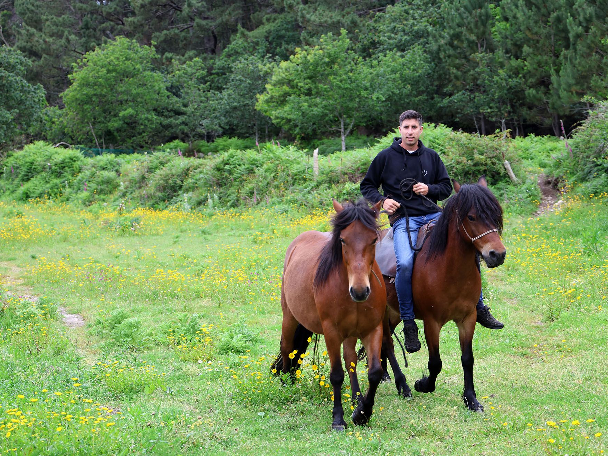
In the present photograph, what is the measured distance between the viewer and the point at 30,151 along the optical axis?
1169 inches

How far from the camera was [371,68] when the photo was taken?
37.7m

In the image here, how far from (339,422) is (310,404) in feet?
2.10

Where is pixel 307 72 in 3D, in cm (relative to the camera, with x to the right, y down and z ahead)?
(20, -971, 3547)

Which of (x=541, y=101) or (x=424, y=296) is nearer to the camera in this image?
(x=424, y=296)

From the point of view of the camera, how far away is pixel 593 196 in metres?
14.4

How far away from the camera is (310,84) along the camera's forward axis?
117 feet

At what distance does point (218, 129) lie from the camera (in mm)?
44343

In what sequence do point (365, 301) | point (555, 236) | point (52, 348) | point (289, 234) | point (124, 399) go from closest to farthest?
point (365, 301), point (124, 399), point (52, 348), point (555, 236), point (289, 234)

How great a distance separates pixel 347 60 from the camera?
3566 centimetres

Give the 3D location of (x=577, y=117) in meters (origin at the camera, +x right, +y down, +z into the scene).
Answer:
(14.52, -5.89, 30.17)

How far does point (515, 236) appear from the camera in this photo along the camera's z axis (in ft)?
43.4

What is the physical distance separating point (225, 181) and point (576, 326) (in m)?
16.0

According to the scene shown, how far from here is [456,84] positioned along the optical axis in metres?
35.0

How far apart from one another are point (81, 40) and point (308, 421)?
56082 mm

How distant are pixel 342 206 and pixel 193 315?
12.7 ft

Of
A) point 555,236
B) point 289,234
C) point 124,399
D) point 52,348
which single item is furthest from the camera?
point 289,234

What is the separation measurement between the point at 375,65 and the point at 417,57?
2719 millimetres

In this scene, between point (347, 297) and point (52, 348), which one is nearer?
point (347, 297)

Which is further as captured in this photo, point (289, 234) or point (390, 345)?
point (289, 234)

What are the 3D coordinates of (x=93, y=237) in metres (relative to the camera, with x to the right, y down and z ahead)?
(-6.13, 0.29, 16.50)

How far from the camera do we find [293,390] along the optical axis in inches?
217

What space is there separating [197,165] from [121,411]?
18.4 metres
